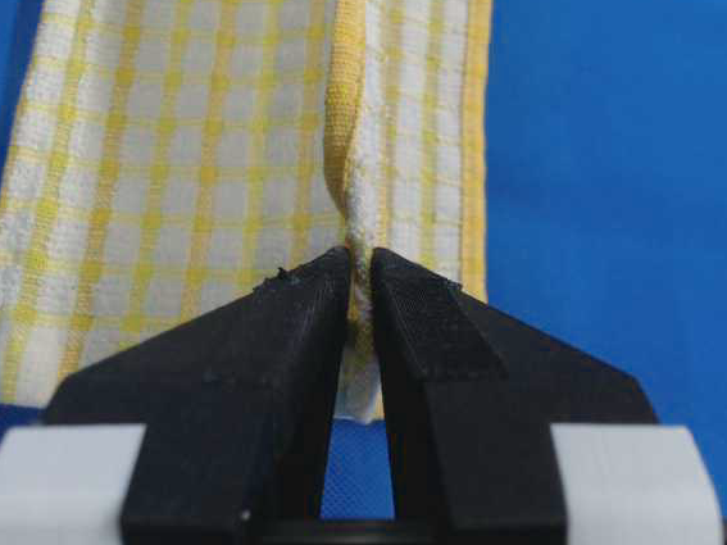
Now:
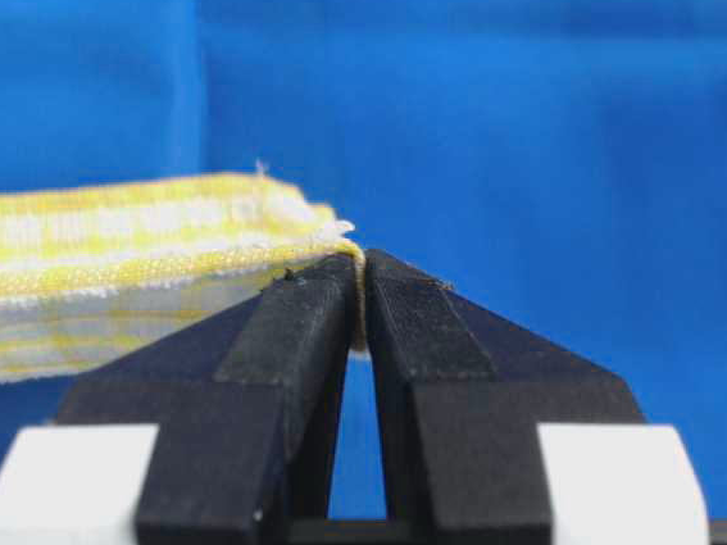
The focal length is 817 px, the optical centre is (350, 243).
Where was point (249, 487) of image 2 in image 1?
on the gripper
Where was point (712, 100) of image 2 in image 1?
out of view
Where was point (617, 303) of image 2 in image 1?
out of view
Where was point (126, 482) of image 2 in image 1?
on the gripper
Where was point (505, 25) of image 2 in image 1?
out of view
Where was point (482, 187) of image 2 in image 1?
out of view
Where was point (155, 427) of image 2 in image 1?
on the gripper
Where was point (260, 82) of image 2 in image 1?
out of view
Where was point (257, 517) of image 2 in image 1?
on the gripper
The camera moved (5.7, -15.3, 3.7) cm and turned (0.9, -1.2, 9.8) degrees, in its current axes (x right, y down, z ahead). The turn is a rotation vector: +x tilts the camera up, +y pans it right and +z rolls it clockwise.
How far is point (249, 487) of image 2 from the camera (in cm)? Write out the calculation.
Match in image 1: it moves with the camera, so can't triangulate
Estimated depth ≈ 7.4 cm
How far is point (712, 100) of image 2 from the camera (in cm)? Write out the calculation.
Match in image 1: out of view, so can't triangulate
Estimated depth ≈ 30.3 cm
